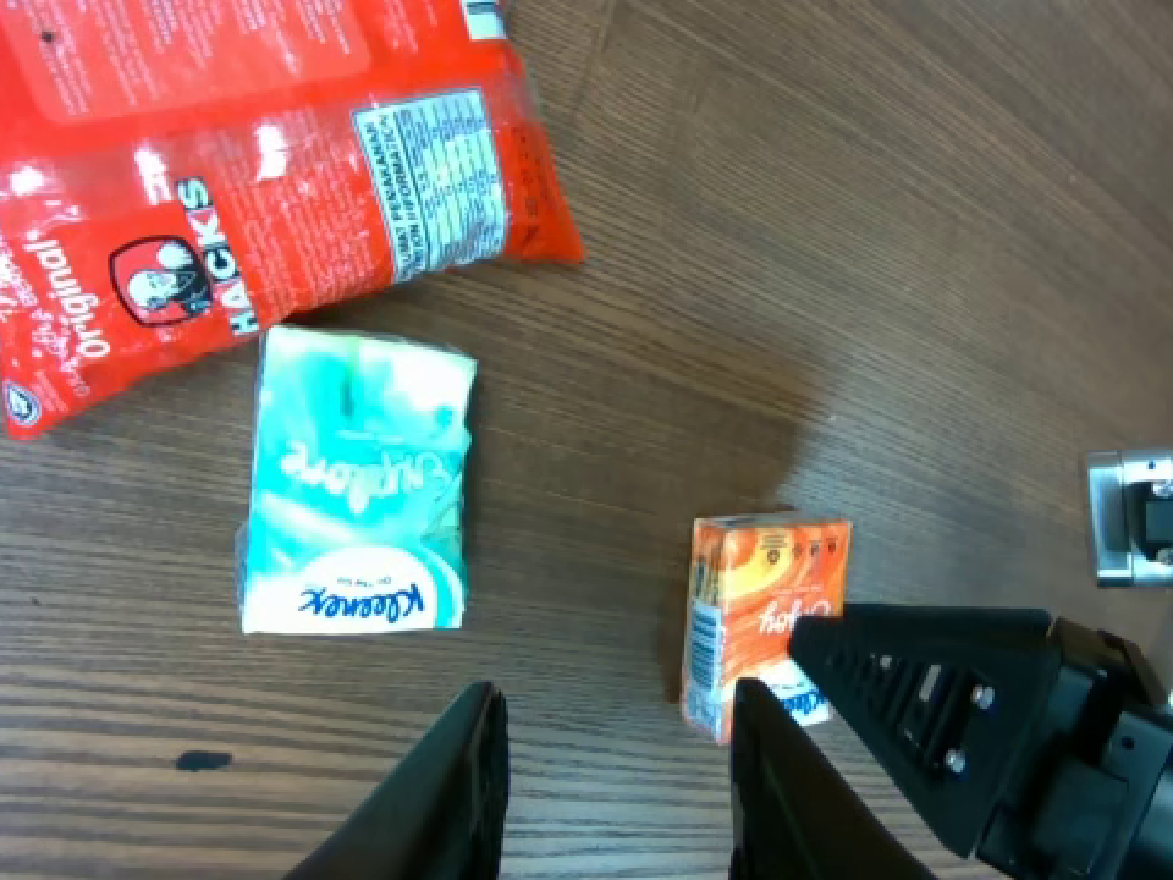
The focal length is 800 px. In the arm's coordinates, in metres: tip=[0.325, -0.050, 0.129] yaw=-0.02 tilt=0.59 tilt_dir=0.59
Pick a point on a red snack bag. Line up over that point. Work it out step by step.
Red snack bag: pixel (204, 169)
Going straight down, the gripper lands at: (394, 525)
Gap right in the image ≈ -0.038 m
Gap up in the image ≈ 0.078 m
Image right, in the arm's axes = (cos(yaw), sin(yaw)) = (cos(-0.02), sin(-0.02)) = (1.000, -0.020)
Image up, in the arm's axes = (-sin(yaw), cos(yaw)) = (0.020, 1.000)
Move = gap right × image right + gap up × image up = -0.038 × (1.000, -0.020) + 0.078 × (0.020, 1.000) = (-0.036, 0.079) m
Goal = tip + move = (0.325, -0.050) + (-0.036, 0.079) = (0.289, 0.029) m
Length of the move = √((-0.036)² + 0.079²) = 0.087 m
Lined up before moving (within 0.02 m)? 0.087 ≥ 0.02, so no
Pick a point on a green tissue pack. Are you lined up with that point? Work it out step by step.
Green tissue pack: pixel (358, 477)
Going straight down, the gripper lands at: (394, 525)
Gap right in the image ≈ -0.008 m
Gap up in the image ≈ 0.012 m
Image right, in the arm's axes = (cos(yaw), sin(yaw)) = (cos(-0.02), sin(-0.02)) = (1.000, -0.020)
Image up, in the arm's axes = (-sin(yaw), cos(yaw)) = (0.020, 1.000)
Move = gap right × image right + gap up × image up = -0.008 × (1.000, -0.020) + 0.012 × (0.020, 1.000) = (-0.008, 0.012) m
Goal = tip + move = (0.325, -0.050) + (-0.008, 0.012) = (0.317, -0.038) m
Length of the move = √((-0.008)² + 0.012²) = 0.014 m
Lined up (within 0.02 m)? 0.014 < 0.02, so yes
